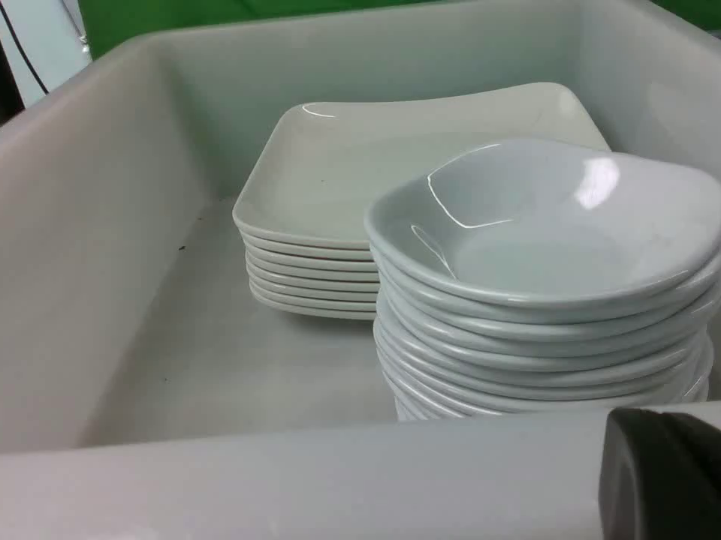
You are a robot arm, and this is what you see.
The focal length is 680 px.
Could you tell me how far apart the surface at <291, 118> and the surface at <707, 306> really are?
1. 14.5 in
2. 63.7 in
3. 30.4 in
1.
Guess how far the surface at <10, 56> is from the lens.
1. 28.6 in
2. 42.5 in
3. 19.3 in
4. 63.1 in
2.
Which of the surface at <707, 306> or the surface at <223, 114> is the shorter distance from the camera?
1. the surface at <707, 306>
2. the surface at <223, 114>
1.
